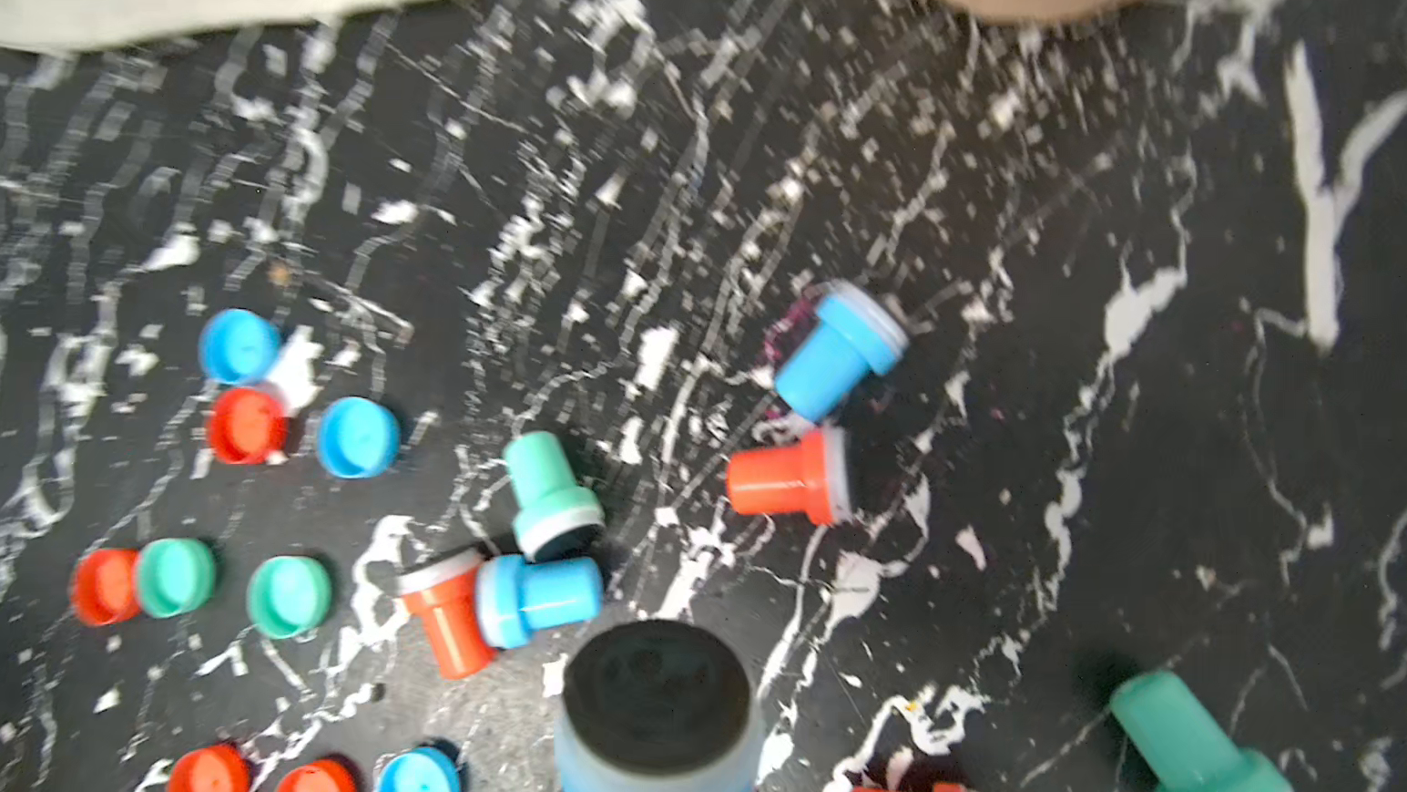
At what distance from the camera does the blue cap at pixel 239,341 appear? Roughly is fine. Tell me briefly. Maybe 23 cm.
How broad is the blue cap at pixel 239,341? Roughly is fine. Tell me briefly. 3 cm, roughly.
